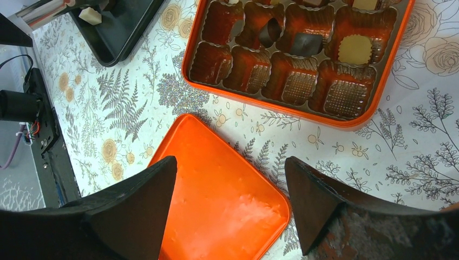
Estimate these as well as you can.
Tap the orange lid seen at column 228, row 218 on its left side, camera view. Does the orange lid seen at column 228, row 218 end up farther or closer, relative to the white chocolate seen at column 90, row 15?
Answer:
farther
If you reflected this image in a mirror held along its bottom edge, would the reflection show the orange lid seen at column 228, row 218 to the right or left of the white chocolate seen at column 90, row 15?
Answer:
right
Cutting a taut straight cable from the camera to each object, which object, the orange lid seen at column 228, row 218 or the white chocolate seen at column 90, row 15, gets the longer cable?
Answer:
the white chocolate
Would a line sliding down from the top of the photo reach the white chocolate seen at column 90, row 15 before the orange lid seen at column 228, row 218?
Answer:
yes
